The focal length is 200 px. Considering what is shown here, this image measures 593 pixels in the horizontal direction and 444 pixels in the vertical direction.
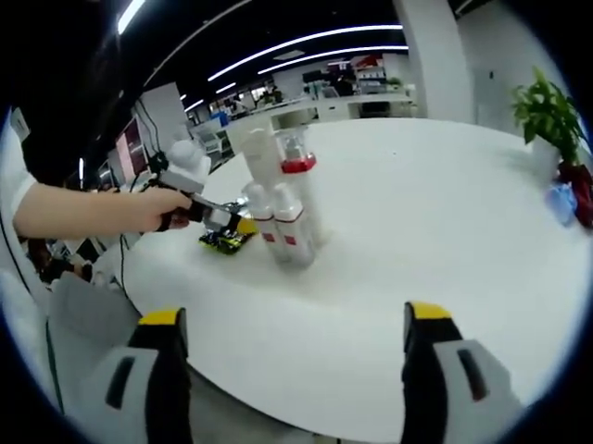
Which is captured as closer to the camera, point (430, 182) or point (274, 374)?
point (274, 374)

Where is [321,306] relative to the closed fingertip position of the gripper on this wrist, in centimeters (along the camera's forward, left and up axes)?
(7.8, -1.9, -4.3)

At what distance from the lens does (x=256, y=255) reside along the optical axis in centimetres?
30.1

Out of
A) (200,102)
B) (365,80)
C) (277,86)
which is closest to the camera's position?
(365,80)

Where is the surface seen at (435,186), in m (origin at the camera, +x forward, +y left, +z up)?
(0.316, -0.285, 0.070)

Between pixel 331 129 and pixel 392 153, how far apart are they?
46.8 centimetres

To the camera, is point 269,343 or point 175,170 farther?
point 175,170

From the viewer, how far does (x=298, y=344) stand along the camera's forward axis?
0.17 metres

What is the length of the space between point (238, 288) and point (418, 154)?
0.55 metres

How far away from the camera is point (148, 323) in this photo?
0.07 meters

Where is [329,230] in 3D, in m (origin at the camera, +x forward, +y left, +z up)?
(0.303, -0.055, -0.016)

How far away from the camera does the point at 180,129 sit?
132.90 inches

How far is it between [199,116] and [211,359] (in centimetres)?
585.8

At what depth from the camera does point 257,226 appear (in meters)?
0.24

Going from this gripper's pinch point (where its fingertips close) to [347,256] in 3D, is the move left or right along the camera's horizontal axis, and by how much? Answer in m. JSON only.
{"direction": "right", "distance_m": 0.060}

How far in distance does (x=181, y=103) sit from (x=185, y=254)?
5.19 meters

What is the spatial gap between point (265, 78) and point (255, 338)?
597.0 cm

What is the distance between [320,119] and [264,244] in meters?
2.28

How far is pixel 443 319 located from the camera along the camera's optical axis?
64 millimetres

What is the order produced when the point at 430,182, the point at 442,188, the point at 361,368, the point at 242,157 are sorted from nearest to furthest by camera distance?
1. the point at 361,368
2. the point at 442,188
3. the point at 430,182
4. the point at 242,157

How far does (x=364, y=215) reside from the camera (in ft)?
1.01

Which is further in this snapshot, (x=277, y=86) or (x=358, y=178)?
(x=277, y=86)

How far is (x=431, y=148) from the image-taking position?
458 mm

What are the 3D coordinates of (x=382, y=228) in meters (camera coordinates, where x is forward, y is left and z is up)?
(0.275, -0.133, -0.011)

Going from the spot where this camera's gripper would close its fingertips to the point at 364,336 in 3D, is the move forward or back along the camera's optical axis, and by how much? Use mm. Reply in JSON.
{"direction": "forward", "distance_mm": 35}

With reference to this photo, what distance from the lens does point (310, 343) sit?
17.2cm

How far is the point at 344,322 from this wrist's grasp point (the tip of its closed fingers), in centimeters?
8.7
